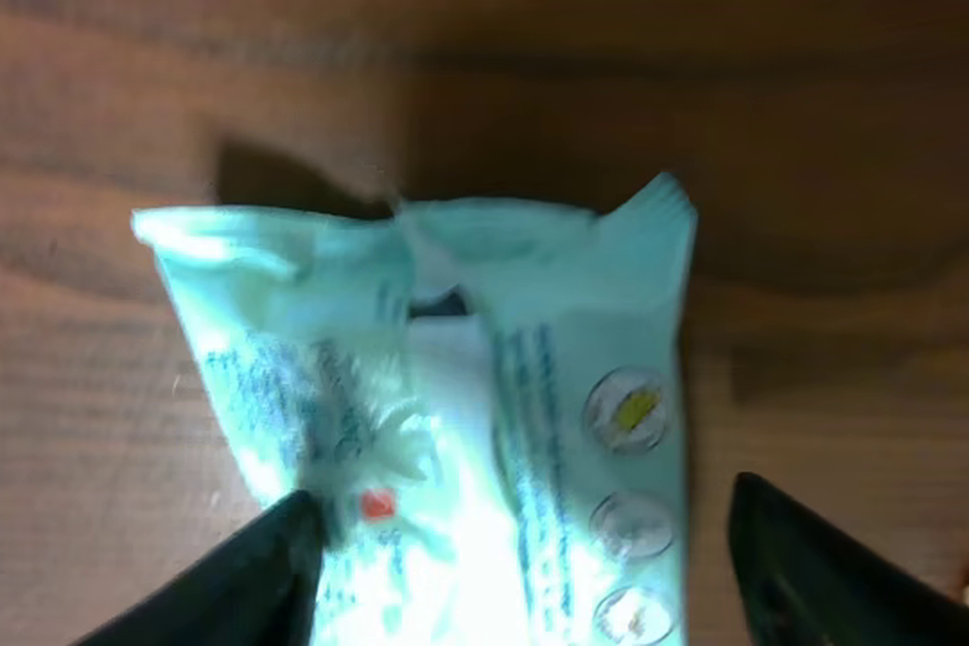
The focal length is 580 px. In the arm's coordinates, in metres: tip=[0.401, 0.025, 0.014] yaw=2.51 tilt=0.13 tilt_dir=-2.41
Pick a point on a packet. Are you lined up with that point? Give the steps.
Packet: at (435, 347)
Where the gripper would land: (508, 455)
Gap right in the picture ≈ -0.010 m
Gap up in the picture ≈ 0.032 m
Picture right, in the arm's axes = (cos(yaw), sin(yaw)) = (cos(2.51), sin(2.51)) = (-0.807, 0.590)
Picture up, in the arm's axes = (-sin(yaw), cos(yaw)) = (-0.590, -0.807)
Move = gap right × picture right + gap up × picture up = -0.010 × (-0.807, 0.590) + 0.032 × (-0.590, -0.807) = (-0.011, -0.032) m
Target = tip + move = (0.401, 0.025) + (-0.011, -0.032) = (0.390, -0.007) m
Length of the move = √((-0.011)² + (-0.032)²) = 0.034 m
Lined up (within 0.02 m)? 0.034 ≥ 0.02, so no
